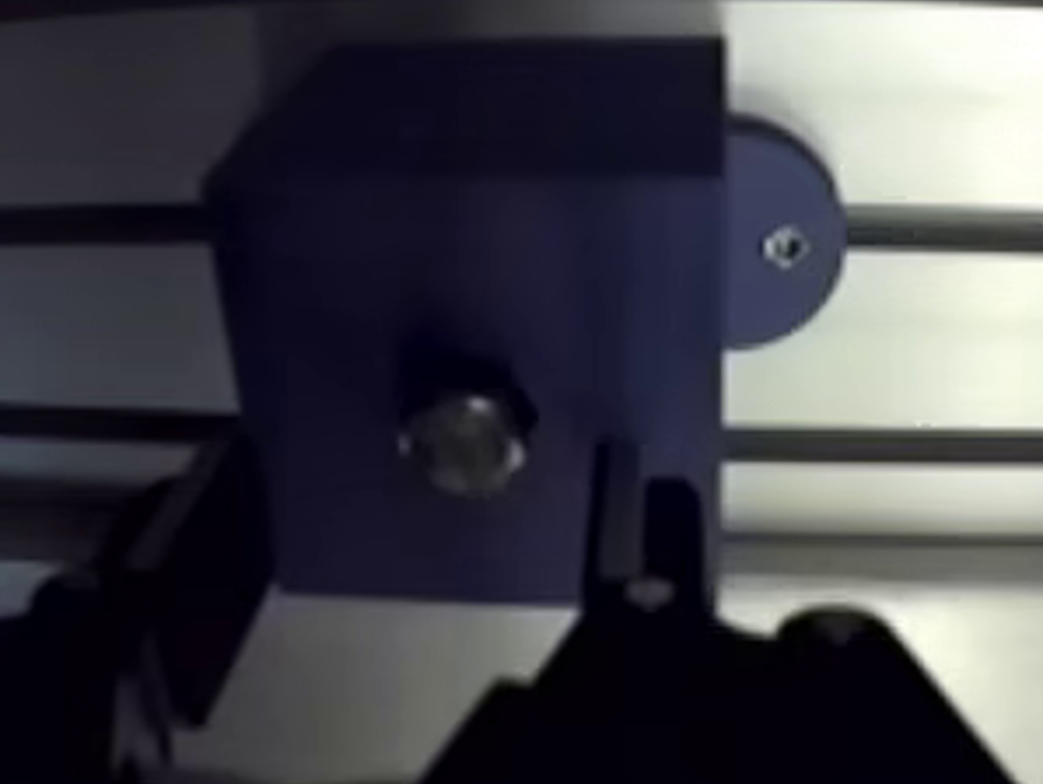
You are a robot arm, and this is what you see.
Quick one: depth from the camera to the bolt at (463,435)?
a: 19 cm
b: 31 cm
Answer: a: 19 cm
